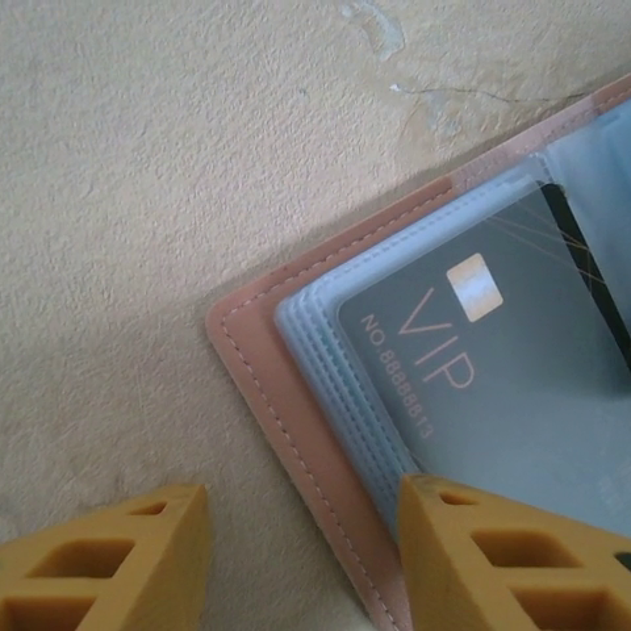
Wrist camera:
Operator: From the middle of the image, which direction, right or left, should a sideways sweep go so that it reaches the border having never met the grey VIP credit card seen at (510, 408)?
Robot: left
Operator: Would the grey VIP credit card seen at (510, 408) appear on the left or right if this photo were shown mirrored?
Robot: left
